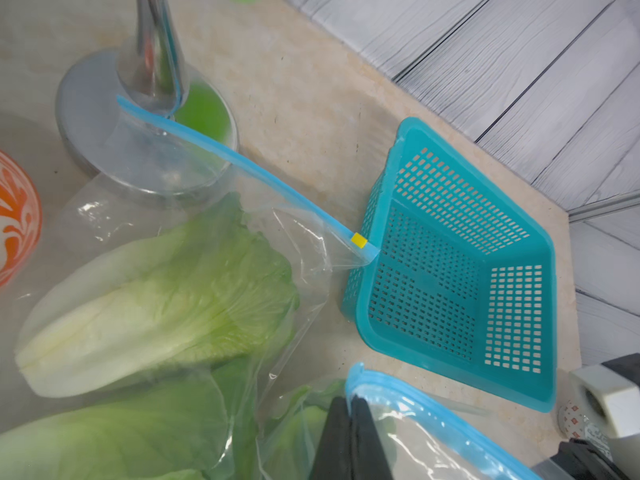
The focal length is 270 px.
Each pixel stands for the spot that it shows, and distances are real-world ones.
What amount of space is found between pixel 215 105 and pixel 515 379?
20.73 inches

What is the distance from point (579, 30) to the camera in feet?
1.256

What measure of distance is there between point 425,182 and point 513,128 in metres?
0.323

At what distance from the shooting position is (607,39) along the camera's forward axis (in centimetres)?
38.3

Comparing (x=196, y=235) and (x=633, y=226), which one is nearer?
(x=196, y=235)

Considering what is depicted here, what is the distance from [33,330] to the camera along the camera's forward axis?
0.599ft

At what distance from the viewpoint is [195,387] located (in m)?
0.192

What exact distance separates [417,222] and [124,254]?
0.368 meters

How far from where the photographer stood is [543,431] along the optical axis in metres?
0.461

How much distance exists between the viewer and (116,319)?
18.4 cm

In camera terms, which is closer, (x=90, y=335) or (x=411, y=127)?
(x=90, y=335)

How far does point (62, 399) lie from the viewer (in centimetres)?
20.1

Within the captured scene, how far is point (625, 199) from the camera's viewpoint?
596mm

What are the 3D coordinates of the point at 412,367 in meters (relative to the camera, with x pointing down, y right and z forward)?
(0.170, 0.131, 0.362)

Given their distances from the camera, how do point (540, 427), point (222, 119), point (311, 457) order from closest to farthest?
point (311, 457)
point (222, 119)
point (540, 427)

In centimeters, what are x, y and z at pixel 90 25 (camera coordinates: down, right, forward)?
(-19.0, -21.7, 28.6)

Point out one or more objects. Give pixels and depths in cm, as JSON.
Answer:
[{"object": "yellow slider", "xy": [359, 240], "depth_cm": 24.6}]

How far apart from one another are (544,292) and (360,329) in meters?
0.356
